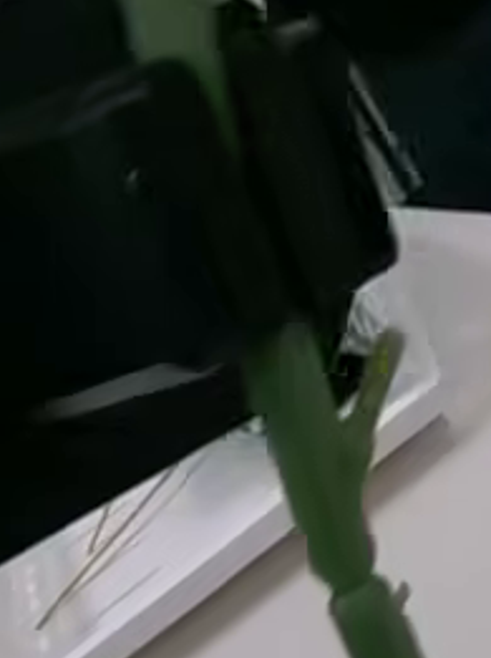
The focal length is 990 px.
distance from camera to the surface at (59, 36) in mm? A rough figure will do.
The camera is separated from the surface at (59, 36) by 127 mm.
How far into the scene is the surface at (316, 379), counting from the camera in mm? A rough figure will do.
The scene depth at the surface at (316, 379) is 79 mm.
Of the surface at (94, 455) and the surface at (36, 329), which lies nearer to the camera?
Between the surface at (94, 455) and the surface at (36, 329), the lens is nearest to the surface at (36, 329).
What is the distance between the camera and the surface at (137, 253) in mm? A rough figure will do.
Seen from the camera, the surface at (137, 253) lies at a depth of 74 mm.
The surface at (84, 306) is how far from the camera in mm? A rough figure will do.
From the viewpoint of this photo, the surface at (84, 306) is 82 mm away.
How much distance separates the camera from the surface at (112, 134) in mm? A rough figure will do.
The range from the camera to the surface at (112, 134) is 70 mm.
